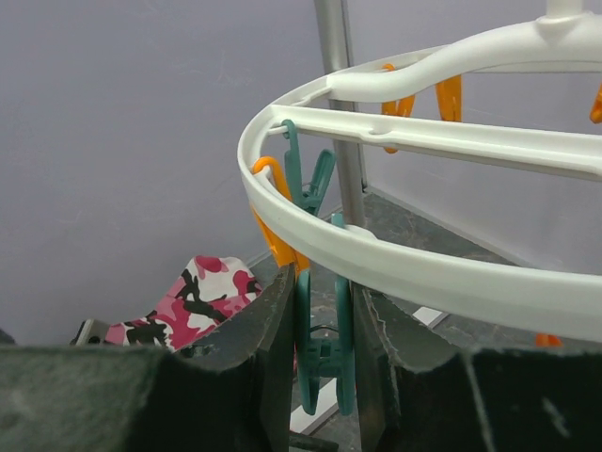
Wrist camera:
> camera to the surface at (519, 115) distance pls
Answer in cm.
approx. 57.9 cm
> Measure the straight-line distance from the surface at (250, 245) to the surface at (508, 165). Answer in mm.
approx. 763 mm
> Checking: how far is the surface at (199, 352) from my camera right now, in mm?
approx. 73 mm
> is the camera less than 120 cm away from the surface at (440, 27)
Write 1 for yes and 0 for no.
1
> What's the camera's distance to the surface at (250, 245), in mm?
approx. 887 mm
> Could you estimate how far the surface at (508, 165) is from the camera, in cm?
approx. 15.0 cm
